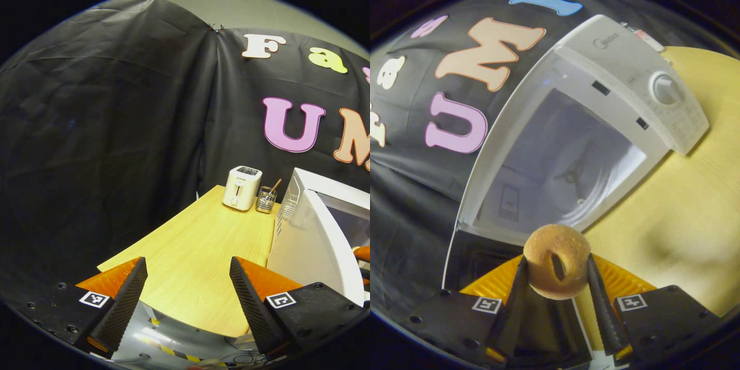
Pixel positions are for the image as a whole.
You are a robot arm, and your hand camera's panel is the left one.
Operator: What's the camera's distance to the white toaster @ (242, 188)?
Robot: approx. 58.3 cm
Operator: The spot at (138, 135) — depth?
Robot: approx. 53.3 cm
Operator: Relative to the spot at (131, 251), how far back does the spot at (162, 204) sit?
Robot: approx. 44.8 cm
Operator: What's the camera-distance offset of the spot at (195, 109) beyond the spot at (275, 232)?
Robot: approx. 28.7 cm
Operator: What distance separates the spot at (78, 167) from the camera?
Robot: approx. 39.5 cm
Operator: Estimate the distance between the camera and the spot at (185, 173).
Robot: approx. 84.1 cm
